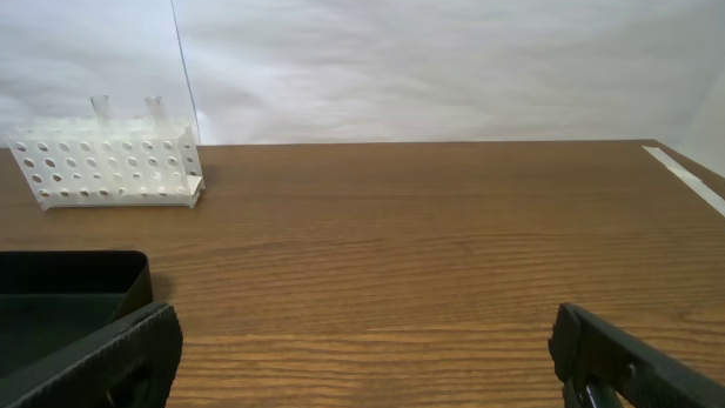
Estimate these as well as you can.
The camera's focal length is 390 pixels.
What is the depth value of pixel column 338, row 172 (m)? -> 0.550 m
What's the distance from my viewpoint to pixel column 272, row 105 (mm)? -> 599 mm
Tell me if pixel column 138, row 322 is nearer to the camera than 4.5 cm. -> No
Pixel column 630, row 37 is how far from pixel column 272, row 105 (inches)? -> 22.0 in
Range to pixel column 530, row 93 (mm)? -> 620 mm
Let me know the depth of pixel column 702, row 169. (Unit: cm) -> 57.5 cm
